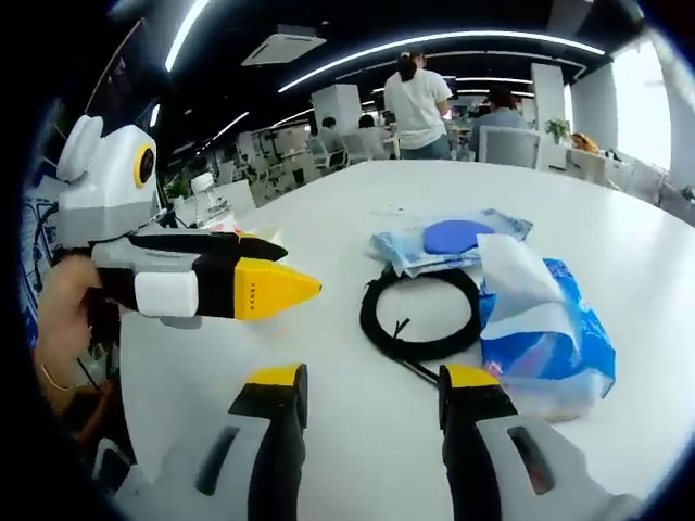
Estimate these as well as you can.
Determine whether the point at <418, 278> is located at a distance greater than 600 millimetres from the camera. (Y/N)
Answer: N
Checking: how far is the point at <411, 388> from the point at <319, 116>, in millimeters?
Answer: It comes to 5505 millimetres.
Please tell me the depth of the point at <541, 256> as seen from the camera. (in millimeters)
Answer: I'd estimate 256 millimetres.
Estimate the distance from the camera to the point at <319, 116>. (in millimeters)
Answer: Looks like 4345 millimetres.
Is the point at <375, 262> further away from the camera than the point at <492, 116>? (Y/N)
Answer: N
